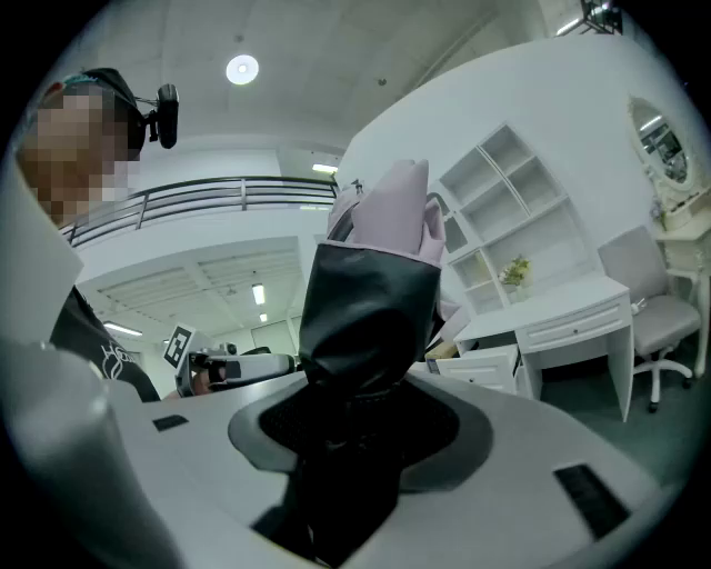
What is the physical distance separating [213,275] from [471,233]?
3.572 metres

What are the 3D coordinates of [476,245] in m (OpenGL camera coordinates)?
(0.931, 0.307, -1.128)

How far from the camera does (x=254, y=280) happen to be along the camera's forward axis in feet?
9.998

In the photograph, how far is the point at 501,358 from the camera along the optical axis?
580 millimetres

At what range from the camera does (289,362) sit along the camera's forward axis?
173 millimetres

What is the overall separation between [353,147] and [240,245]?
237.4cm

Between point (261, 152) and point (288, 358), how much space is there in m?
4.313

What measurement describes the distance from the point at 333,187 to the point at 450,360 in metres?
3.430

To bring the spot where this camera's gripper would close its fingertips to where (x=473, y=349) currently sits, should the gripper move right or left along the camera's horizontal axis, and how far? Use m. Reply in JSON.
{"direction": "right", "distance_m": 0.929}

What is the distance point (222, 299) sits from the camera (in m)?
3.044

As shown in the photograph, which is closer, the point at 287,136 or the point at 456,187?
the point at 456,187

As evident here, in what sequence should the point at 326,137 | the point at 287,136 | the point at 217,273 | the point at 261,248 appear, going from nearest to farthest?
the point at 261,248 → the point at 217,273 → the point at 287,136 → the point at 326,137

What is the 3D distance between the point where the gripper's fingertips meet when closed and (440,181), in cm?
169.6

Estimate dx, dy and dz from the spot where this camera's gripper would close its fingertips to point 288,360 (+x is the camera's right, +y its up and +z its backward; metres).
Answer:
(-0.070, -0.034, -0.067)

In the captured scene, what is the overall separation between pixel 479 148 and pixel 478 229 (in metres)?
0.698

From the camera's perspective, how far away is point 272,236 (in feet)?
6.270

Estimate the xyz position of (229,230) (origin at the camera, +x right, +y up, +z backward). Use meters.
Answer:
(-1.485, 0.629, -1.636)

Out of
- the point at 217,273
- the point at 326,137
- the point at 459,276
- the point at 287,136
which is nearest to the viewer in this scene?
the point at 459,276

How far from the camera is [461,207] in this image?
3.839 feet

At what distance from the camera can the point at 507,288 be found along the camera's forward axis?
44.10 inches

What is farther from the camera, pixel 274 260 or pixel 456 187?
pixel 274 260

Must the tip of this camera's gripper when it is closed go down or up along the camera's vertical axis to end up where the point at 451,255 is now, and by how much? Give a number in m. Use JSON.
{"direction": "up", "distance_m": 0.304}

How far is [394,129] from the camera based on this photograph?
5.504 ft

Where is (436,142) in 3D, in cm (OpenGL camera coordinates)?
(82.7, 147.4, -133.9)

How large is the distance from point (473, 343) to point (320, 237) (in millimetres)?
2213

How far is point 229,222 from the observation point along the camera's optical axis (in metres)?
1.655

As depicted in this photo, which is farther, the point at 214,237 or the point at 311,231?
the point at 311,231
